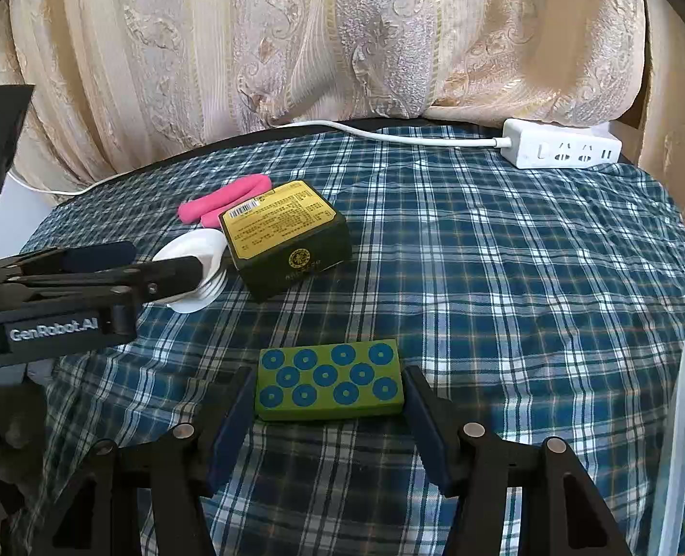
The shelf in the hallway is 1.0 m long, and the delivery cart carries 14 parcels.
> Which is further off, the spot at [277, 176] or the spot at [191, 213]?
spot at [277, 176]
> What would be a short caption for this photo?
Gripper reaching for a block on checked fabric
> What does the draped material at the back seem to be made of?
Patterned woven fabric
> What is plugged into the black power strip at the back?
The power strip is white, not black, and nothing appears to be plugged into the sockets in view.
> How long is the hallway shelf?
The hallway shelf is 1.0 m long.
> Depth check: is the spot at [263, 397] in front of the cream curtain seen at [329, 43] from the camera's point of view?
Yes.
